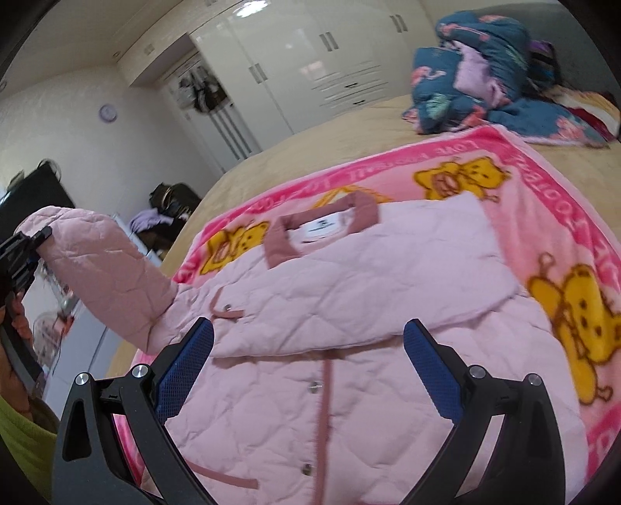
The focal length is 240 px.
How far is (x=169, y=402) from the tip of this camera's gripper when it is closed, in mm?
86

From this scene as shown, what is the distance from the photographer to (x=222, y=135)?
2.891 metres

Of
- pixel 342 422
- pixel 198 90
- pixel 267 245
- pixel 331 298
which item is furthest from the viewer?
pixel 198 90

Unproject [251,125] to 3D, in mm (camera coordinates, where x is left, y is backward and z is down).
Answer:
(626, -2287, -1425)

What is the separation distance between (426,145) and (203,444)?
2.723ft

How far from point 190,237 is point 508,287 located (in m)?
1.033

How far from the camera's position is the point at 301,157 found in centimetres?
103.8

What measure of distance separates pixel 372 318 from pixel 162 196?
231.2cm

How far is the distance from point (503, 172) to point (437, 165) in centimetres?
16.9

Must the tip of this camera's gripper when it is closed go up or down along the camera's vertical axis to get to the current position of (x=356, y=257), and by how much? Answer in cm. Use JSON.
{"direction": "up", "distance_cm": 3.4}

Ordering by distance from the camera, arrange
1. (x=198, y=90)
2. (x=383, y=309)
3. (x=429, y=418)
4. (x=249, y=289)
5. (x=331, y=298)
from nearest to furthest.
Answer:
(x=429, y=418)
(x=383, y=309)
(x=331, y=298)
(x=249, y=289)
(x=198, y=90)

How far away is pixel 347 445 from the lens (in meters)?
0.175

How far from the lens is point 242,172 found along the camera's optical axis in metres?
1.352

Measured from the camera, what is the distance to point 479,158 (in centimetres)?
42.8

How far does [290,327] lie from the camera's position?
28.6 cm

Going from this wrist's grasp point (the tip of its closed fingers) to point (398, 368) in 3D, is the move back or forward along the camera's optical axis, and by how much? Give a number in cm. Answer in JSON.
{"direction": "forward", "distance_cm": 8.6}

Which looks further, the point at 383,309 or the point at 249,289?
the point at 249,289

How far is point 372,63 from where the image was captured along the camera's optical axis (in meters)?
1.795

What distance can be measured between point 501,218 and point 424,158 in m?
0.312

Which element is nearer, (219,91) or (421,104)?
(421,104)

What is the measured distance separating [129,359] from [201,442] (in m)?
0.470

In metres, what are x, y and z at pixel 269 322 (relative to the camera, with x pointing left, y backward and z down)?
(0.052, -0.306, 0.090)

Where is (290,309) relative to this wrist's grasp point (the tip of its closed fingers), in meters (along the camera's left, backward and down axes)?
(0.025, -0.179, 0.034)

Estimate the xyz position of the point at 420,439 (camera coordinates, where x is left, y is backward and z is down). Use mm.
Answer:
(-100, -148, 165)

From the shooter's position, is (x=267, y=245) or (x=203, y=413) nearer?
(x=203, y=413)

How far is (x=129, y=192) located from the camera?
1.757m

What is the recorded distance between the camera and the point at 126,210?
1.686m
